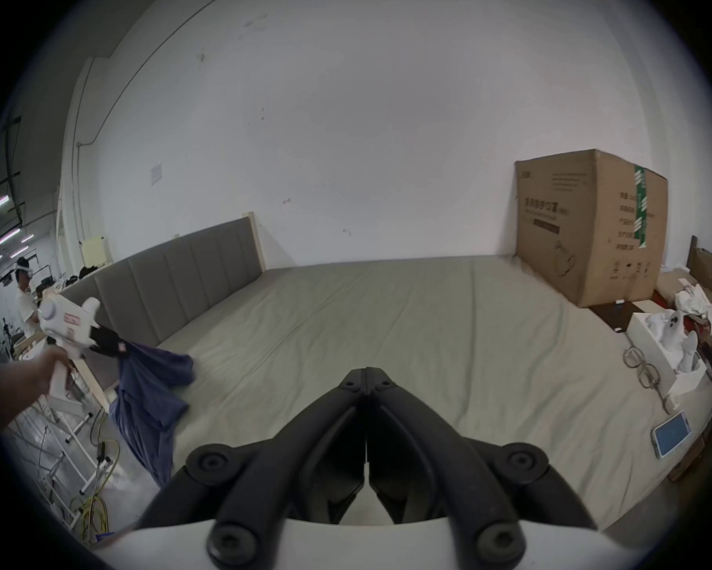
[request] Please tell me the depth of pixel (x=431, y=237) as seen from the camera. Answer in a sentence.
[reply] From the look of it, pixel (x=431, y=237) is 109.1 cm from the camera.
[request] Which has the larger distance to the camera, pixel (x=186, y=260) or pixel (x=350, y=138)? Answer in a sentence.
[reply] Looking at pixel (x=186, y=260) and pixel (x=350, y=138), the one further back is pixel (x=350, y=138).
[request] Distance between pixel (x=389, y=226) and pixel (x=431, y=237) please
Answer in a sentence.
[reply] Pixel (x=431, y=237) lies at a distance from pixel (x=389, y=226) of about 22.6 cm.
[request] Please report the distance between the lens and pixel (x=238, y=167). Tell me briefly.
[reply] Pixel (x=238, y=167) is at a depth of 115.9 cm.
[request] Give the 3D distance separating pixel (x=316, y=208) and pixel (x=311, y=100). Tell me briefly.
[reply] The estimated distance from pixel (x=311, y=100) to pixel (x=316, y=208) is 62.2 cm.
